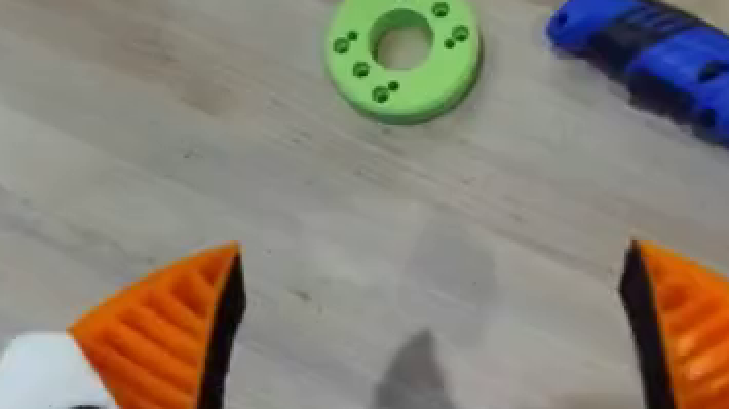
Query: How far away from the viewer does the spot at (x=637, y=151) sit in centimeters? Digits only.
Result: 41.4
Query: Estimate how far the spot at (x=707, y=204) lies from the spot at (x=280, y=151) in the physical scene. In centimeters, please. Digits only.
Result: 24.5
Query: Let me know the depth of the spot at (x=682, y=132). In centimeters, please. Digits only.
Result: 41.1
Query: I'd like the distance from the camera to the spot at (x=528, y=134). In centimeters, please. Digits only.
Result: 42.7
